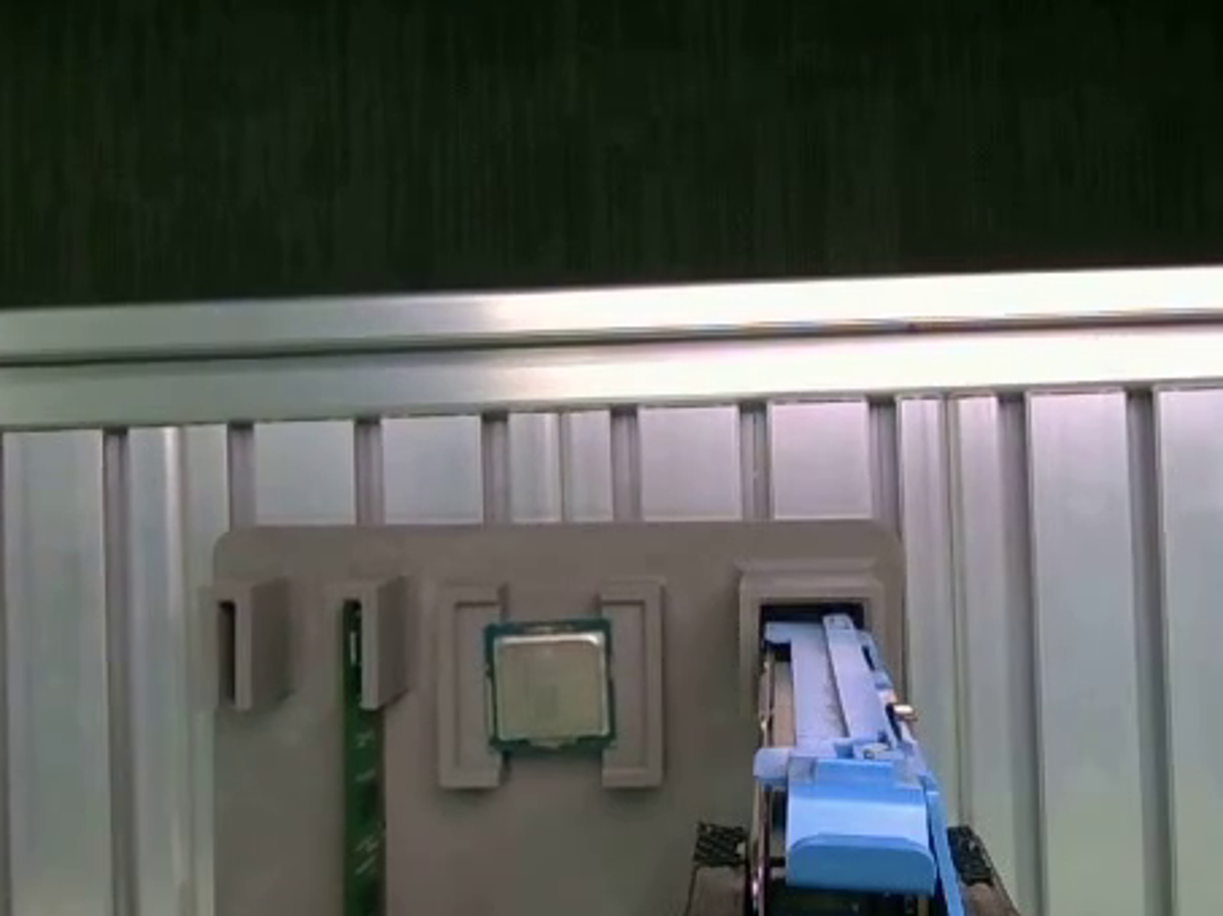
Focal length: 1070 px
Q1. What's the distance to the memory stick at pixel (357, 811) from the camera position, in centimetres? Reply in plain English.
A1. The memory stick at pixel (357, 811) is at a depth of 30.0 centimetres.

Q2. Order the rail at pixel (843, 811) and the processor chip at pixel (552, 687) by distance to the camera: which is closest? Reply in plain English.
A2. In the depth comparison of the rail at pixel (843, 811) and the processor chip at pixel (552, 687), the closer one is the rail.

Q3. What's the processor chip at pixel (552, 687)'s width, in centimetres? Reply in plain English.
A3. Edge to edge, the processor chip at pixel (552, 687) spans 3.6 centimetres.

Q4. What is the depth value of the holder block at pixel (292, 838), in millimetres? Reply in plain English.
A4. Measured from the camera, the holder block at pixel (292, 838) is 316 millimetres away.

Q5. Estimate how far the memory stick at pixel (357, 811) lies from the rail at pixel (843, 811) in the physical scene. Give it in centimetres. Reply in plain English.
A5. The vector from the rail at pixel (843, 811) to the memory stick at pixel (357, 811) has a length of 21.4 centimetres.

